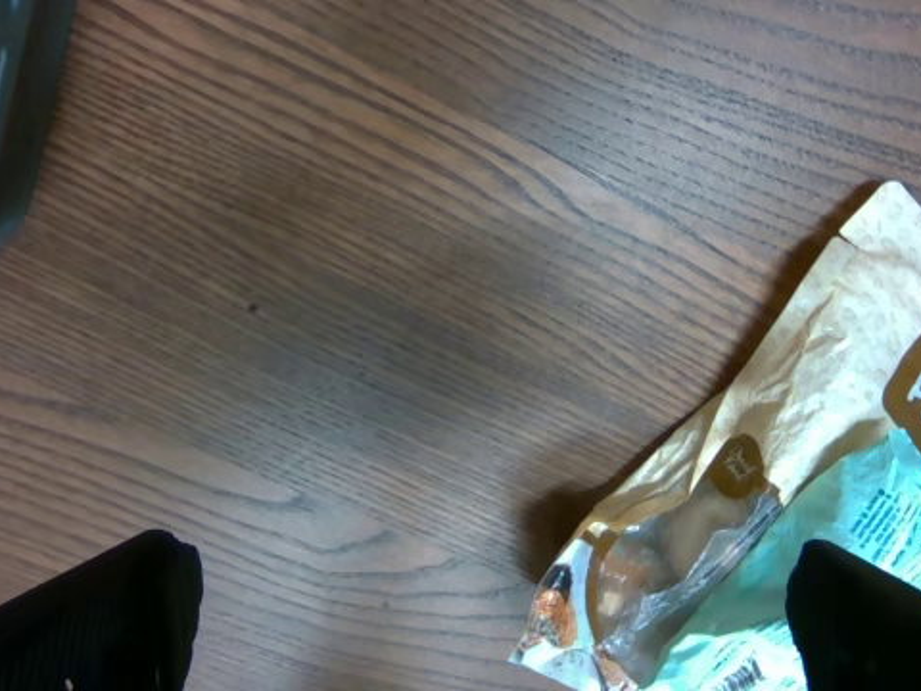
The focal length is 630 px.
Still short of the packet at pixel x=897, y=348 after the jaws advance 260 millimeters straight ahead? No
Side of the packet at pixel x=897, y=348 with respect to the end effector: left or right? Easy: right.
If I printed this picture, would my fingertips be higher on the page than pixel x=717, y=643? Yes.
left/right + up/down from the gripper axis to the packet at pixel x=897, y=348 You'd move 146 millimeters to the right and 25 millimeters down.
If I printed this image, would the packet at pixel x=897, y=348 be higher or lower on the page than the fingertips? In the image, the packet at pixel x=897, y=348 appears higher than the fingertips.
